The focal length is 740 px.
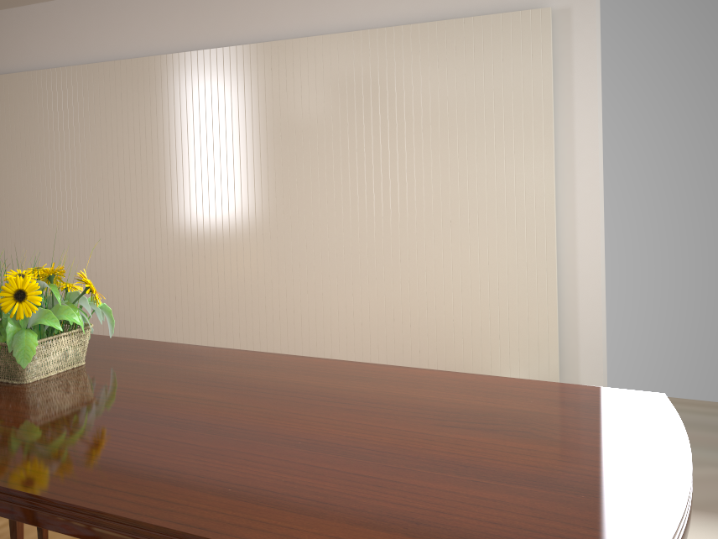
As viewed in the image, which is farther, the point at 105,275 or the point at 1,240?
the point at 1,240

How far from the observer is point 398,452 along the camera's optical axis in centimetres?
110

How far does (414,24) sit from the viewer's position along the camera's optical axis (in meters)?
3.95

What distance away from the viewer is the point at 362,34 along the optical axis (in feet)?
13.4

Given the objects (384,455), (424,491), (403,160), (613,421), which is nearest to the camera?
(424,491)

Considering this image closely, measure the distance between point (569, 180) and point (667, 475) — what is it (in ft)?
9.69

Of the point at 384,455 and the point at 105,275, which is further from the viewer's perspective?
the point at 105,275

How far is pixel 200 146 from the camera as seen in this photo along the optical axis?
4.71 metres

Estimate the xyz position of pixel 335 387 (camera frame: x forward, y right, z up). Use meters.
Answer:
(1.42, -0.04, -0.22)

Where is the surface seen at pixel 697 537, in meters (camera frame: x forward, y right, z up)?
(2.40, 1.04, -0.82)

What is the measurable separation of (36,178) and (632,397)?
5.06m

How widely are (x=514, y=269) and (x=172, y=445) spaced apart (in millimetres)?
2974

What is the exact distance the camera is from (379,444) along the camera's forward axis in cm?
113

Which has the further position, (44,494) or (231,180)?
(231,180)

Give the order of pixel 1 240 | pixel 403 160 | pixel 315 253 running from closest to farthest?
pixel 403 160 < pixel 315 253 < pixel 1 240

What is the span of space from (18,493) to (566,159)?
3264mm

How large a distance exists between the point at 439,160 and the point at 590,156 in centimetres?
79

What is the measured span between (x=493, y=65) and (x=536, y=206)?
0.77m

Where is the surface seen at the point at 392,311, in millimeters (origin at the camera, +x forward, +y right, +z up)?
(4256, 188, -232)

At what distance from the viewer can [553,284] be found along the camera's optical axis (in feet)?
12.6

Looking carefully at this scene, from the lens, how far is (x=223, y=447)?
1.14 meters

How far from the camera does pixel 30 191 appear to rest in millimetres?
5448

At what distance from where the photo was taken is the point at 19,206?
18.1ft
